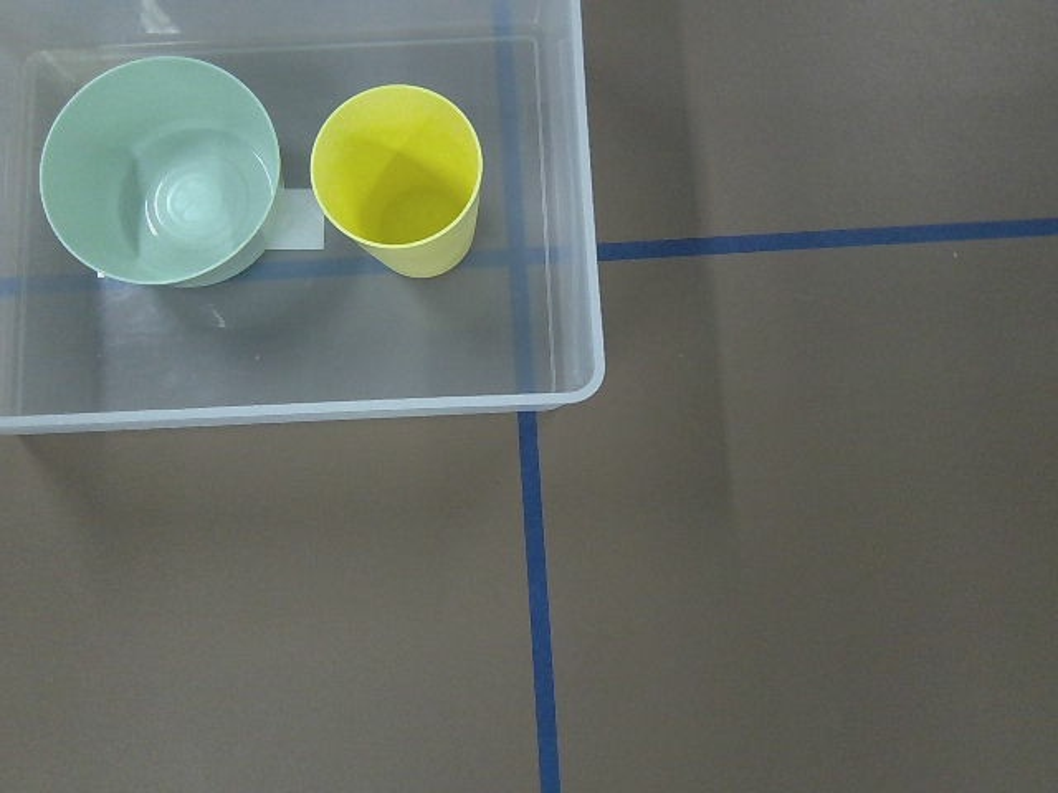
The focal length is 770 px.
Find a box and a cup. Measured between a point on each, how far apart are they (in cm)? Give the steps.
Box: pixel (318, 334), depth ~ 41.8 cm
Cup: pixel (399, 166), depth ~ 40.3 cm
Difference in the image plane ~ 9.9 cm
Depth difference = 41.8 - 40.3 = 1.5 cm
Straight-line distance = sqrt(difference in the image plane**2 + depth difference**2) = sqrt(9.9**2 + 1.5**2) = 10.0 cm
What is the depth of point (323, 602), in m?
0.400
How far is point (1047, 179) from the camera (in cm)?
43.4
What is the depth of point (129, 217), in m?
0.422
